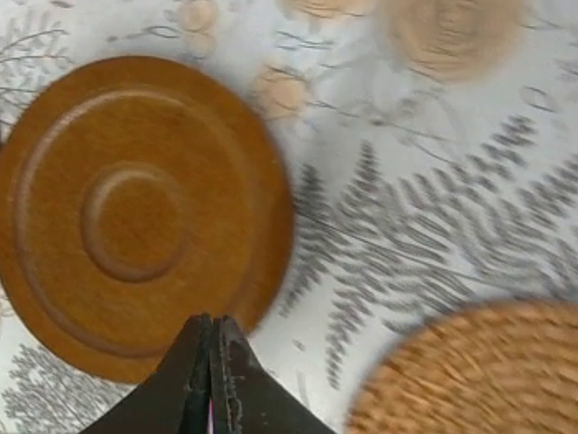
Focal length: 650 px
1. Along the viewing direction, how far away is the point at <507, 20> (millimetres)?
Approximately 196 millimetres.
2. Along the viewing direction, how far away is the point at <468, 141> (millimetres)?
It's 199 millimetres away.
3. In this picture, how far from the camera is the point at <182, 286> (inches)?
I'd say 8.2 inches.
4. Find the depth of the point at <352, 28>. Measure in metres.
Roughly 0.205 metres from the viewpoint.
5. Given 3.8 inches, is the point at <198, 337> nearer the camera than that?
No
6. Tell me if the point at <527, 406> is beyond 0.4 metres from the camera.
No
